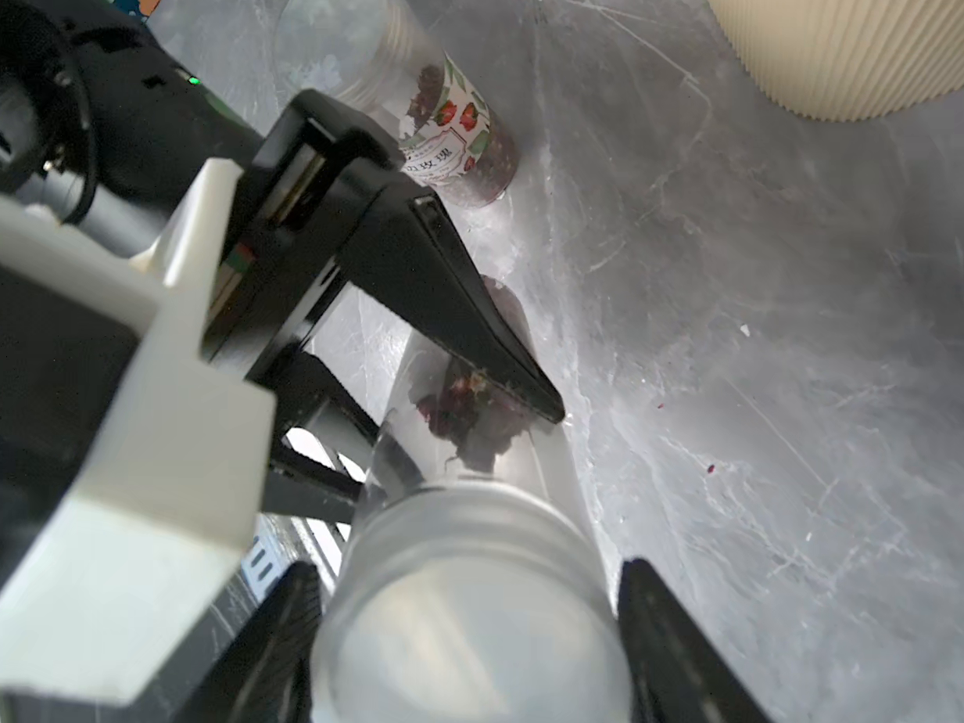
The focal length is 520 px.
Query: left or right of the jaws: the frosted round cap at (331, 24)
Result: Left.
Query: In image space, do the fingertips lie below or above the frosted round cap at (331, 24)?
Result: Below.
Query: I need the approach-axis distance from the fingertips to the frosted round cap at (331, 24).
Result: 19.8cm.
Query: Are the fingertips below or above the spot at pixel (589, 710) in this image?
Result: Above.
